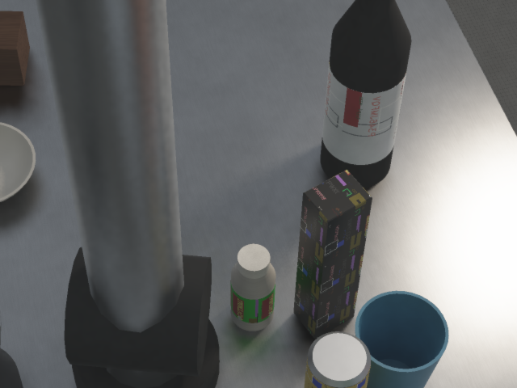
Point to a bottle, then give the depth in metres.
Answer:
(253, 288), 1.111 metres

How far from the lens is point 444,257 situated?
122.3 cm

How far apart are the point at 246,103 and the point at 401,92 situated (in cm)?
22.1

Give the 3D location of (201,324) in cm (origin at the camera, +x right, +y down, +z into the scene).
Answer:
(-4.9, 11.1, 102.9)

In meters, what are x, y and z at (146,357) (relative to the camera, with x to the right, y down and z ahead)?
(-0.095, 0.138, 1.020)

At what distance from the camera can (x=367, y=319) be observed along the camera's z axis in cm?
108.5

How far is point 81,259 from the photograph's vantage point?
3.377 ft

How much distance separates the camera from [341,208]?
1016 millimetres

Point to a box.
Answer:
(330,252)

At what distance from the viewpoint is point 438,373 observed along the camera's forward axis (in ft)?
3.749

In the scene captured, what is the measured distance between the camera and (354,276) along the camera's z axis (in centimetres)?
111.4

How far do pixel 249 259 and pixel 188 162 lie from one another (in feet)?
0.731

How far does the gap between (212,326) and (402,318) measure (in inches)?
7.01

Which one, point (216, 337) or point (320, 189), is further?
point (216, 337)

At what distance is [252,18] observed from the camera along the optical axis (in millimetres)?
1425

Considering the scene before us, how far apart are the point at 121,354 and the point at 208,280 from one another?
10.0 cm

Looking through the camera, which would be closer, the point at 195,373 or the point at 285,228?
the point at 195,373

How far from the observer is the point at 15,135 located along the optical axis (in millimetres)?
1281
